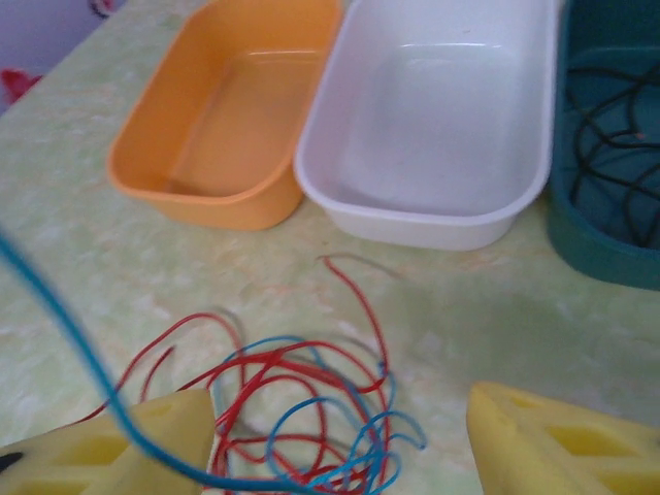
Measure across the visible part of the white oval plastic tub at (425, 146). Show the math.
Real size ≈ 16.2 cm
Edge pixels: (309, 115), (551, 127)
Size in the image = √((551 - 309)² + (127 - 115)²) = 242 px
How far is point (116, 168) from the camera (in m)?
0.32
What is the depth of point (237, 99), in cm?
41.5
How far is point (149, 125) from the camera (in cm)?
35.5
